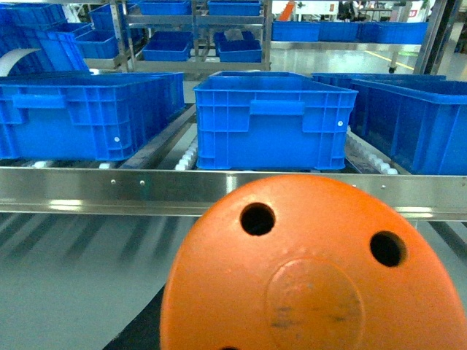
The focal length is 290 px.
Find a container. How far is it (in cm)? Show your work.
Location: (268, 122)
Endpoints: (198, 121), (347, 121)
Span in the image = 347 - 198 = 149 px
True span ≈ 29.4 cm
Depth = focal length * true span / span in the image = 290 * 29.4 / 149 = 57.2 cm
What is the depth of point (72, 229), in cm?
102.7
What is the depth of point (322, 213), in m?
0.08
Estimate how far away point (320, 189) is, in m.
0.08
